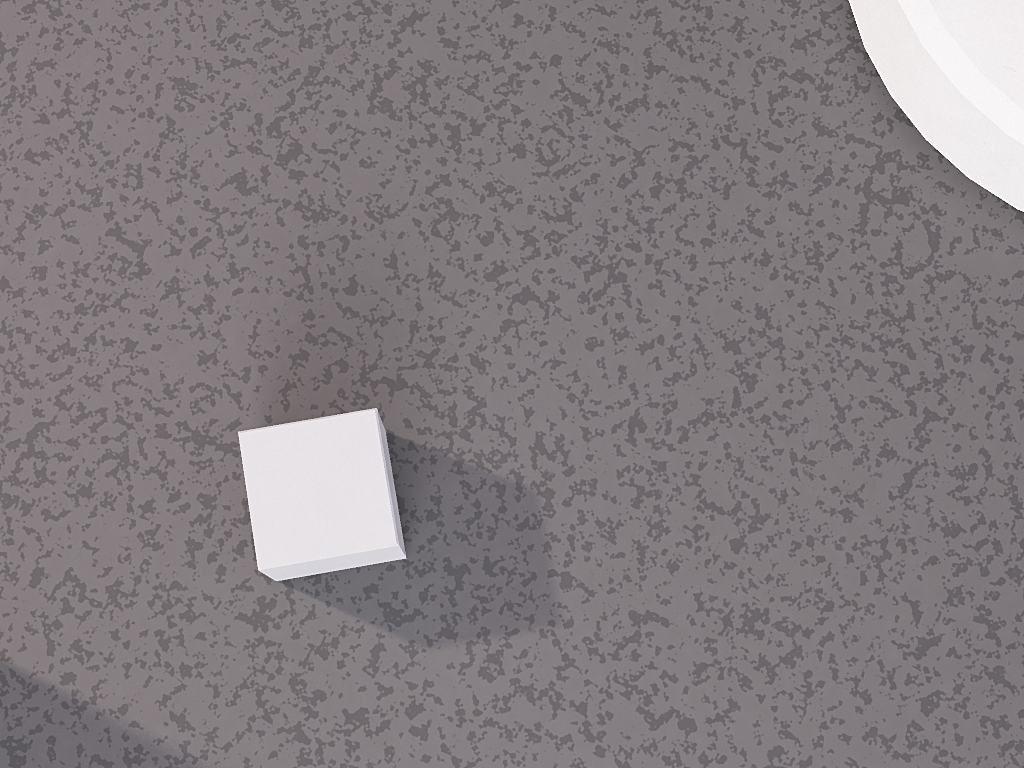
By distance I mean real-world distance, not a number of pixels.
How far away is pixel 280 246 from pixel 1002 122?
15.1cm

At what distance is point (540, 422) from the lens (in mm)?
345

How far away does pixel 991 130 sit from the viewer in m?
0.330

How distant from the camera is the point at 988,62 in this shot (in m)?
0.325

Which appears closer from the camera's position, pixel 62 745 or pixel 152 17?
pixel 62 745

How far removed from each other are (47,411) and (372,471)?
77mm

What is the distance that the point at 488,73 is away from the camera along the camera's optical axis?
360 millimetres

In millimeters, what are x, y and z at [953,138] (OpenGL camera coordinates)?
(93, 52, -345)

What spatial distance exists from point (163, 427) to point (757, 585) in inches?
5.05

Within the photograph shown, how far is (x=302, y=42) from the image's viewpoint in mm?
361

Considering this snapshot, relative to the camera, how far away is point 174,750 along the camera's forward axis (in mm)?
331

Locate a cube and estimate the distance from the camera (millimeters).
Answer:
(321,495), 314 millimeters

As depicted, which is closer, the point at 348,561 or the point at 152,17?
the point at 348,561

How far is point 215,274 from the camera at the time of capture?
0.351 meters

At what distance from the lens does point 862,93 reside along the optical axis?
361mm

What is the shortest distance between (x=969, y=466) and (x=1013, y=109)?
0.075 m

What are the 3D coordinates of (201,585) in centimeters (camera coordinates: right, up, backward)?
(-6.4, -4.2, -33.8)
